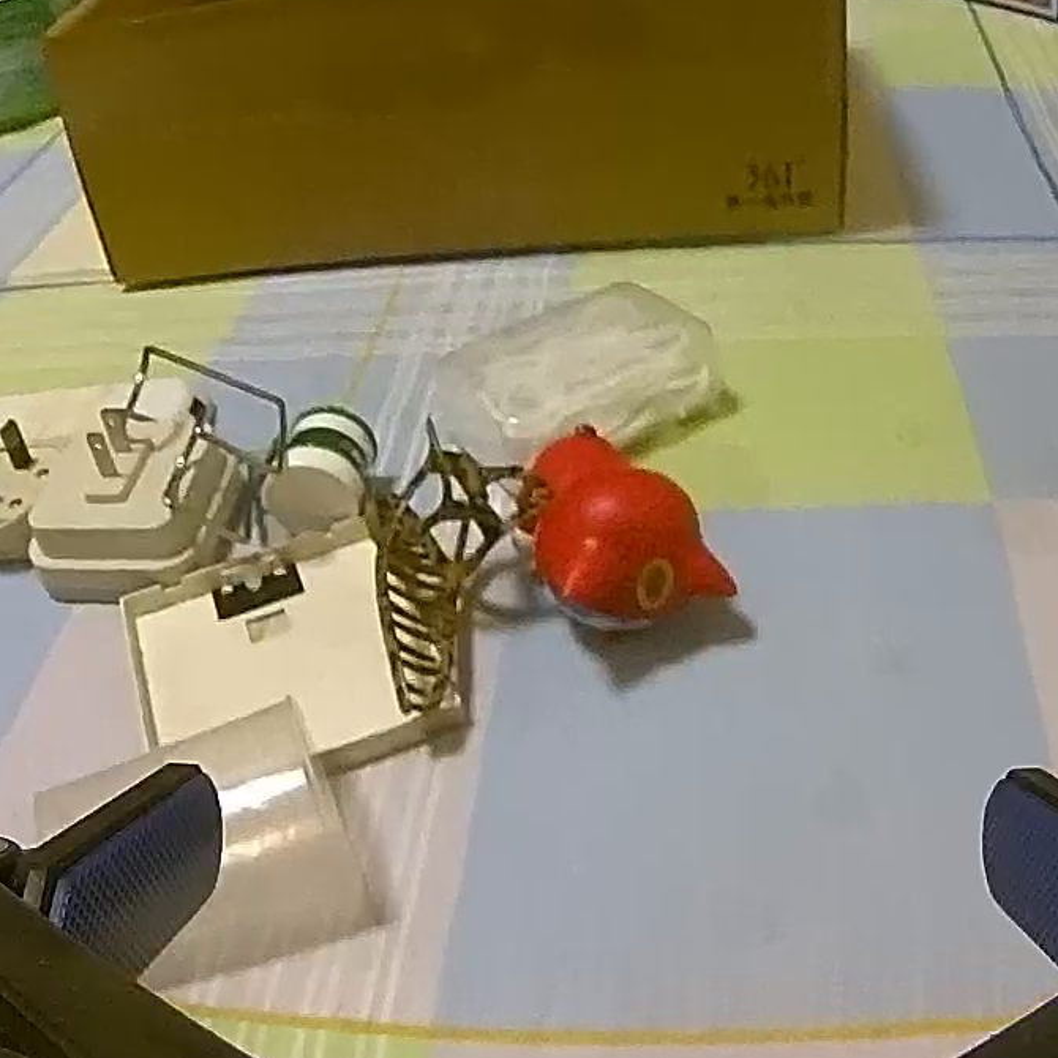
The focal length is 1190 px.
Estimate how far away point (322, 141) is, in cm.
47.1
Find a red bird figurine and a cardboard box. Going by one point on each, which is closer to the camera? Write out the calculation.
Red bird figurine: at (618, 531), depth: about 30.8 cm
Cardboard box: at (583, 54), depth: about 44.3 cm
Compare the depths: 30.8 < 44.3
Closer to the camera: red bird figurine
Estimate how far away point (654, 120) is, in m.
0.46
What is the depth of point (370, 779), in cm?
30.1
